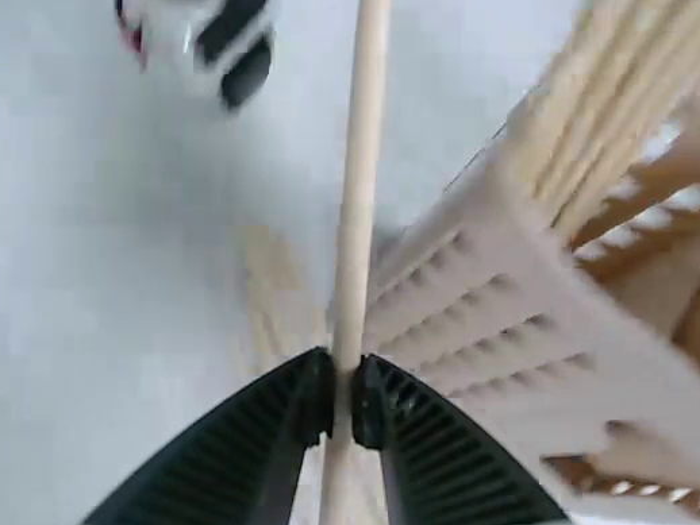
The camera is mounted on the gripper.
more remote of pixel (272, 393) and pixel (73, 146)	pixel (73, 146)
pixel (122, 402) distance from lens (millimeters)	264
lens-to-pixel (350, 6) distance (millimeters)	369
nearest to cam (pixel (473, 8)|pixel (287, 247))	pixel (287, 247)
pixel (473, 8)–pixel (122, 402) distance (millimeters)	319
